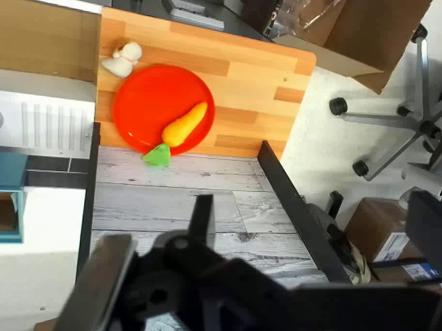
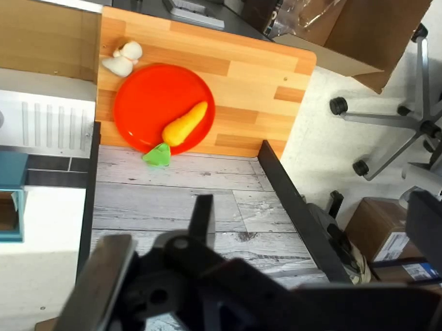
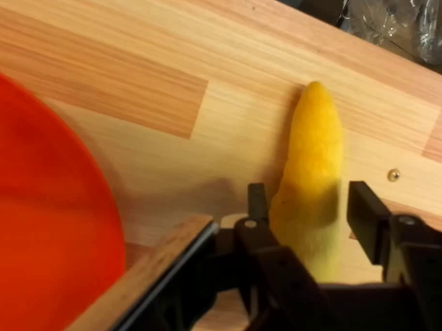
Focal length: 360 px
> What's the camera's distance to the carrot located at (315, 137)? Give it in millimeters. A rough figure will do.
Roughly 173mm.
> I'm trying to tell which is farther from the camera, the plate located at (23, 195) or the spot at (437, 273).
The plate located at (23, 195).
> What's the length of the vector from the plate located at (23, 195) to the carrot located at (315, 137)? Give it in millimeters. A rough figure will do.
Roughly 142mm.
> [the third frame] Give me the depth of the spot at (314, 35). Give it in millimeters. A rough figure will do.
Roughly 182mm.
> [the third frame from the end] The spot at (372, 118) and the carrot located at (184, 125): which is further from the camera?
The spot at (372, 118).
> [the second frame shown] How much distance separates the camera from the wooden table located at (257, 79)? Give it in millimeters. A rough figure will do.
Roughly 683mm.
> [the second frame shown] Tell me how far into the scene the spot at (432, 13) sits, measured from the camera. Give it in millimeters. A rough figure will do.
Roughly 1209mm.
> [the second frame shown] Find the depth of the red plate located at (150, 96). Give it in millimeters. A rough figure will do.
Roughly 660mm.
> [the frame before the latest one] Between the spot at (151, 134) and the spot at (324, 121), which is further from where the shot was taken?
The spot at (324, 121).
